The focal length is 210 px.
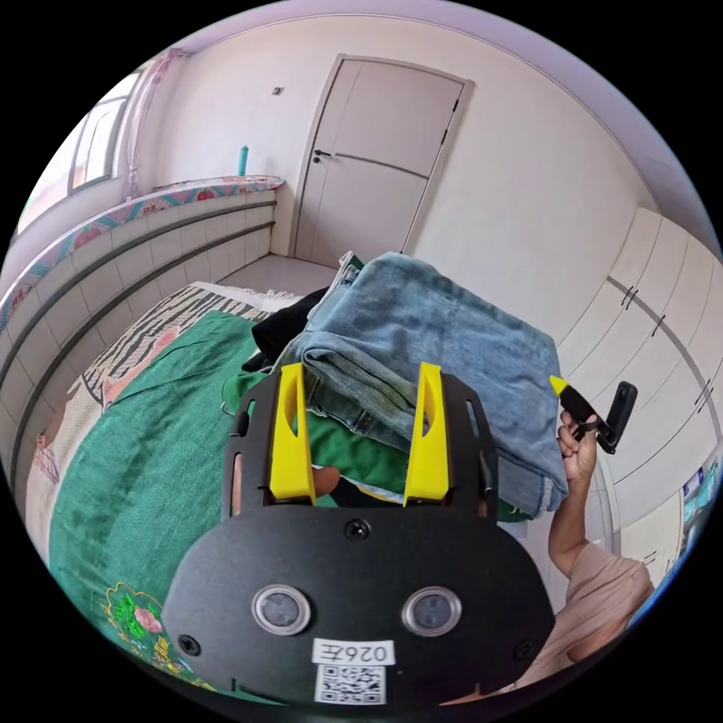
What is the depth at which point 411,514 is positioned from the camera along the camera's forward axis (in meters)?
0.05

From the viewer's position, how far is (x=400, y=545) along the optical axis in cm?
4.3

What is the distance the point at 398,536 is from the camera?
0.147 feet

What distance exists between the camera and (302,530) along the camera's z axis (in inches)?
1.78

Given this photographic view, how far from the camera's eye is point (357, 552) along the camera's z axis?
0.135 feet

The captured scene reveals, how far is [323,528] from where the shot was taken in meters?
0.05
